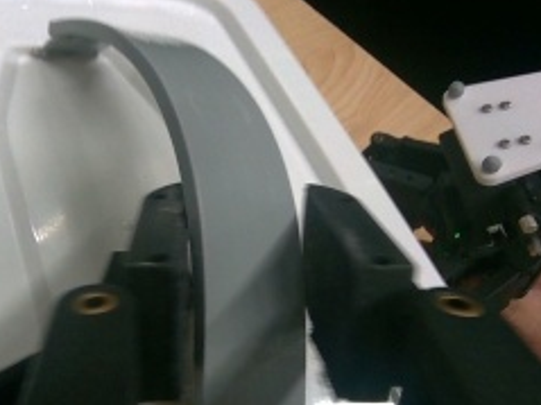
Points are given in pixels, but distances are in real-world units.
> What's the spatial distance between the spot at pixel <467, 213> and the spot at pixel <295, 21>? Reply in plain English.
Straight line: 30.5cm.
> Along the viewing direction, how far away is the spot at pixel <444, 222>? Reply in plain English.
The depth is 25.8cm.
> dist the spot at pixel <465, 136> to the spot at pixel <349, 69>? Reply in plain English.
Best guess: 27.7cm.
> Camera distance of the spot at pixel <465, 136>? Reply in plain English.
It's roughly 21.7cm from the lens.
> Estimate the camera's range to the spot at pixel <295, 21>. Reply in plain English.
Maybe 48.6cm.
